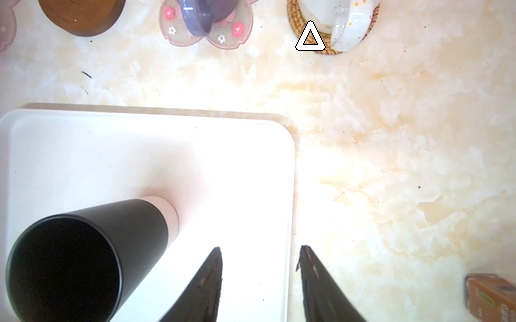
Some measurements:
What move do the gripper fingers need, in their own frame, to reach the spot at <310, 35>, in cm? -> 5.9cm right, 11.1cm up and 19.2cm forward
